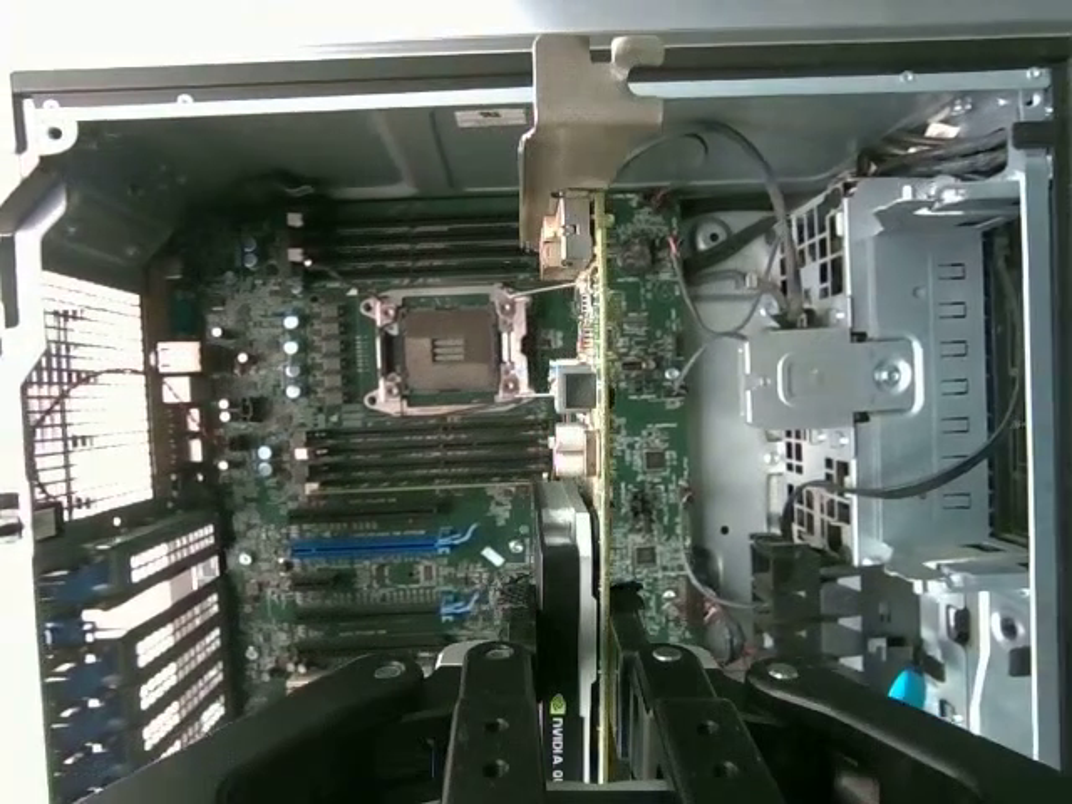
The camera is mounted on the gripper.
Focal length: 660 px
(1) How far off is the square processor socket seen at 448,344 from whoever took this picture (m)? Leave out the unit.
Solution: 0.398
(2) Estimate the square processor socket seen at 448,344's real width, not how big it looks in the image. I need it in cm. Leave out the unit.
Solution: 8.6
